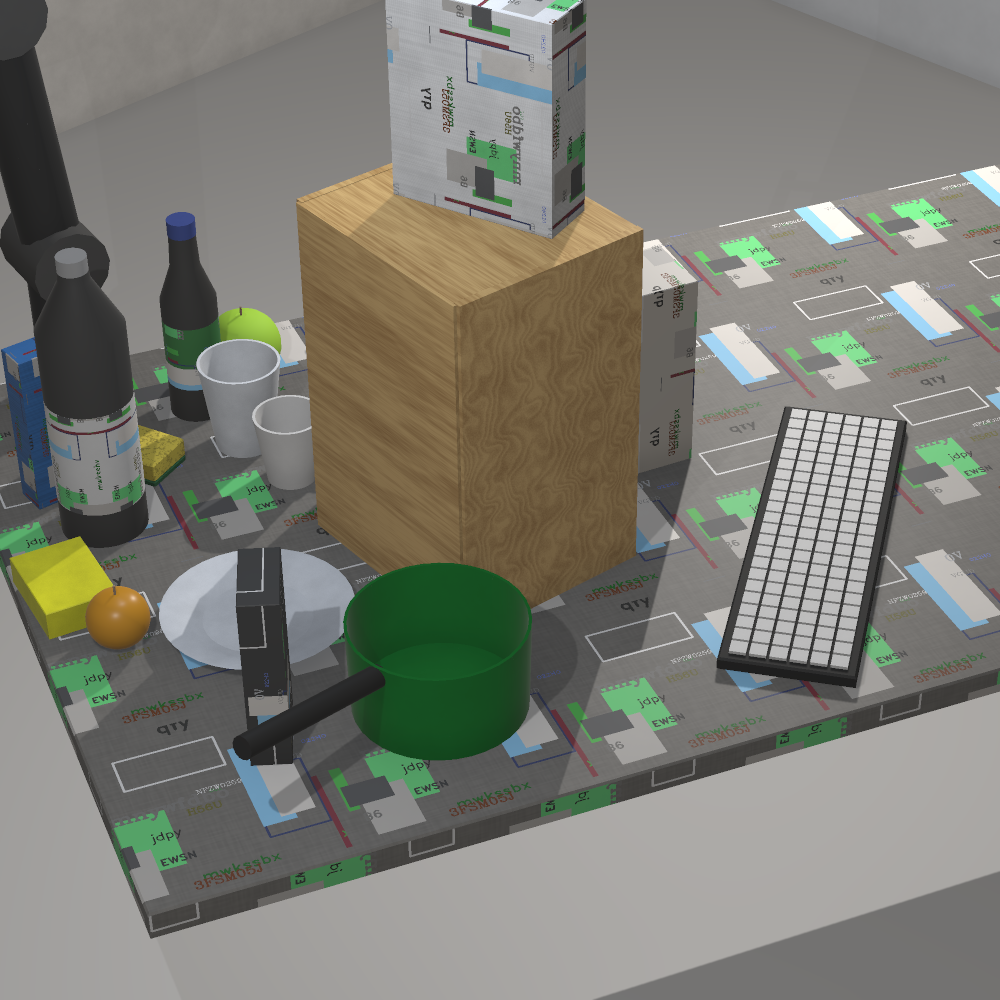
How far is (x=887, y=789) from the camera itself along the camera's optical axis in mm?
3554

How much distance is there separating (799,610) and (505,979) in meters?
1.058

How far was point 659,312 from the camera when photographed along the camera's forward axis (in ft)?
8.186

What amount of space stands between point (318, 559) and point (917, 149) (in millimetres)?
2933

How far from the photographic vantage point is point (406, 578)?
7.624 ft

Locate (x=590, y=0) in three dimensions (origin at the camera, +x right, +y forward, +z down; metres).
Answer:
(0.205, 5.696, -1.134)

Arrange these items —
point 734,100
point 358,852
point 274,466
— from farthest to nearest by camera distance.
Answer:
1. point 734,100
2. point 274,466
3. point 358,852

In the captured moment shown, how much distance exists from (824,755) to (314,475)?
127.8 cm

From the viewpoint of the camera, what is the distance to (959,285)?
2.897m

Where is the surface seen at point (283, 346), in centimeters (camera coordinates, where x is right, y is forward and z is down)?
(-24.2, 280.9, -17.2)

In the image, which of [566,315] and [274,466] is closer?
[566,315]

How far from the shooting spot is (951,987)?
324.8 centimetres

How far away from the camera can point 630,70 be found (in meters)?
5.406

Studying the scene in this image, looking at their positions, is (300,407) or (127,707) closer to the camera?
(127,707)

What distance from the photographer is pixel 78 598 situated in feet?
7.848

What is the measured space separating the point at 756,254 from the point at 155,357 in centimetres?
71.8

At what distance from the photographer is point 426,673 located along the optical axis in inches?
92.02

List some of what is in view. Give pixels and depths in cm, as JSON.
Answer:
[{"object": "bottle", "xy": [186, 318], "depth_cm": 261.3}, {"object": "keyboard", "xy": [815, 548], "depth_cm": 246.5}]
